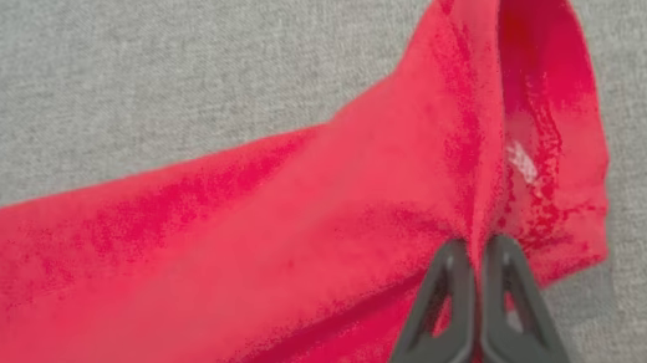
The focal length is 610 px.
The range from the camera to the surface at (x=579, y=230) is 5.3 in.
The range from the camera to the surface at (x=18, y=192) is 8.4 in.
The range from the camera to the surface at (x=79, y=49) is 9.1 in.
